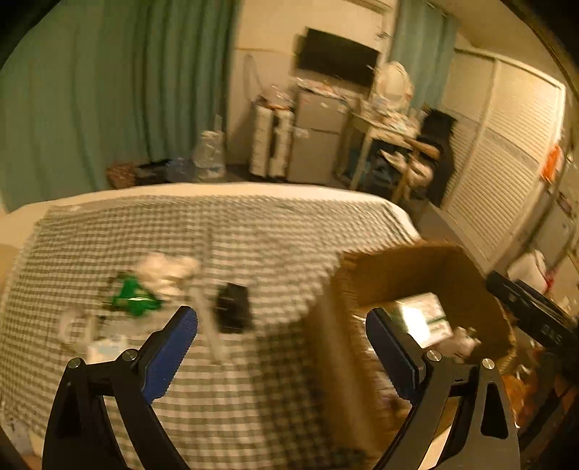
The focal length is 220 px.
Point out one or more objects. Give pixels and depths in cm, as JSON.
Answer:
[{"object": "checked cloth", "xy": [235, 397], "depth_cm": 24.4}, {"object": "black rectangular block", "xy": [232, 308], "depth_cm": 30.5}]

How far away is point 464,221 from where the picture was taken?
164.7 centimetres

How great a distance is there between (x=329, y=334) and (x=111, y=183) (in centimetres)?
181.9

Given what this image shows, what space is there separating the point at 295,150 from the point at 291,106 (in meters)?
0.359

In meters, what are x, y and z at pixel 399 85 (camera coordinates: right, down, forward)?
(1.135, -1.549, 1.485)

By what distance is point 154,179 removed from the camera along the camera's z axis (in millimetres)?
1554

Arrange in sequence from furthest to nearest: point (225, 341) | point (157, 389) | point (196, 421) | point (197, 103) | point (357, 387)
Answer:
point (197, 103)
point (225, 341)
point (196, 421)
point (357, 387)
point (157, 389)

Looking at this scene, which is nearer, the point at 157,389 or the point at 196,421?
the point at 157,389

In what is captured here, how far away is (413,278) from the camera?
1.084ft

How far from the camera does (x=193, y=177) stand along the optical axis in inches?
58.48

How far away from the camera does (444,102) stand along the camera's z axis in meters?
1.536

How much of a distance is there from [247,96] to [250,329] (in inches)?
76.24

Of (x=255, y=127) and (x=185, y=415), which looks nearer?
(x=185, y=415)

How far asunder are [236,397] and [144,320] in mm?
186

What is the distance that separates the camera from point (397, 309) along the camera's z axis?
27.2 cm

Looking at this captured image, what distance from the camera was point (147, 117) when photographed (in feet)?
5.008

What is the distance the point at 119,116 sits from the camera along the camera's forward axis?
123.3 cm

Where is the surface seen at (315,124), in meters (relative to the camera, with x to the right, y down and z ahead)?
(0.263, -0.942, 1.515)
